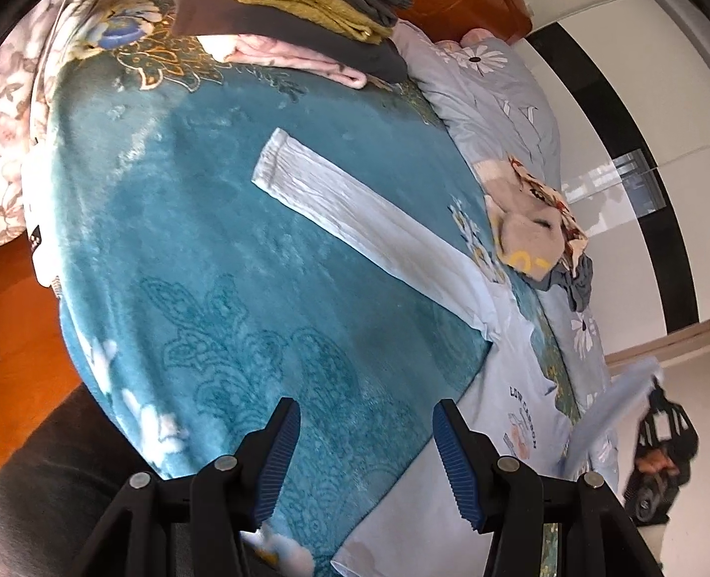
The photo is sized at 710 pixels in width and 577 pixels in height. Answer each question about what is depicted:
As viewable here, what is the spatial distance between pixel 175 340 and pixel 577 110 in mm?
2076

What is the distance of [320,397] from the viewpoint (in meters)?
0.199

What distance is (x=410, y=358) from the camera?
0.270 m

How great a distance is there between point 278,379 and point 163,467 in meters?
0.092

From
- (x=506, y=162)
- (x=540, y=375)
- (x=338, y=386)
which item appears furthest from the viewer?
(x=506, y=162)

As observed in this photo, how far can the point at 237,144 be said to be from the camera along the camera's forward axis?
229 mm

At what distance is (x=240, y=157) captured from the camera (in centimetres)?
22.7

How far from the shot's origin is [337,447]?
0.190 m

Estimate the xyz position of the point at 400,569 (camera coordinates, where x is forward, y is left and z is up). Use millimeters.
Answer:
(168, -37, -227)

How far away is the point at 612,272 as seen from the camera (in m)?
1.399

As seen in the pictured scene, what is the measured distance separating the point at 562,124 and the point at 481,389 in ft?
6.022

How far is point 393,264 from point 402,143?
27.1 cm

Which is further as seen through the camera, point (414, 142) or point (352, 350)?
point (414, 142)

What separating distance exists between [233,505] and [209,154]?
23.6 centimetres

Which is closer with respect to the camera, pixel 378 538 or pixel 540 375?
pixel 378 538

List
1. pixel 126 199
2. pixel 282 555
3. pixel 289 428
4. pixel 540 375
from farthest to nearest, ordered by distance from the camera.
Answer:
1. pixel 540 375
2. pixel 126 199
3. pixel 282 555
4. pixel 289 428

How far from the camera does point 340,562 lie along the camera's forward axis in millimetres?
143

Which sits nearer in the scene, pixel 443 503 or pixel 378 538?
pixel 378 538

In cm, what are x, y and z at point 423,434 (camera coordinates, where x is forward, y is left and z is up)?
(24.5, -6.1, -12.9)

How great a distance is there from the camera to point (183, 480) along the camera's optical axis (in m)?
0.063

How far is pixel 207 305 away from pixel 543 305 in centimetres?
75.5

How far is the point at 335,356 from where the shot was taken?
0.221m

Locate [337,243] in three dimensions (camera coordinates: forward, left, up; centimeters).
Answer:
(26.5, 1.5, 3.9)
